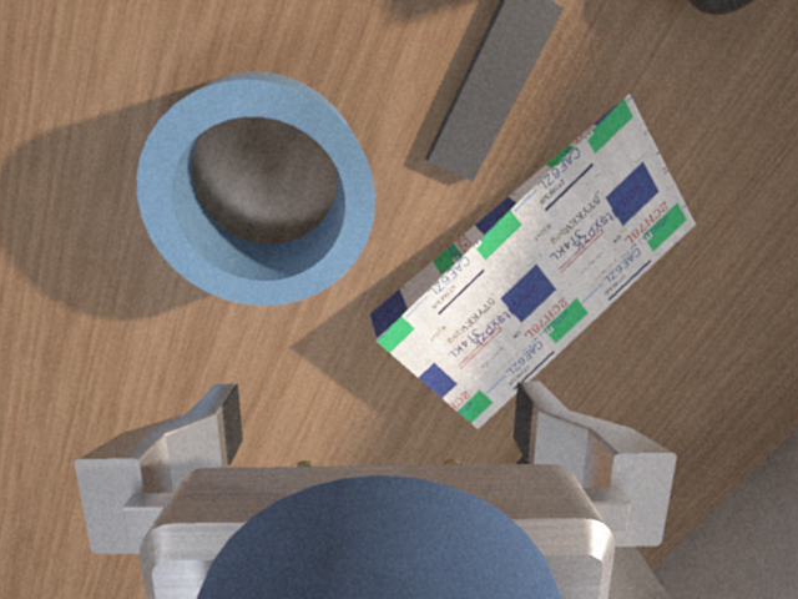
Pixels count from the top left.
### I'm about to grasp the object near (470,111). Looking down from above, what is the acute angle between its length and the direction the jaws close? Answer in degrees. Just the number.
65

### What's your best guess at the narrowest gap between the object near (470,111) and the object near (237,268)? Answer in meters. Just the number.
0.035

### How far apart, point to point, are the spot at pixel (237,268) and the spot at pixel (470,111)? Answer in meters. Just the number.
0.145

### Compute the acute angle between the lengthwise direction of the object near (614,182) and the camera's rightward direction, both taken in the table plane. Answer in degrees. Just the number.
40

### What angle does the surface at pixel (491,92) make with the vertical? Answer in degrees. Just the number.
90

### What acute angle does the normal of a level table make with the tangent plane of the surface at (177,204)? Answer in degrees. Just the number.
1

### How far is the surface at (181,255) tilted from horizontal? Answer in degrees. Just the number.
0

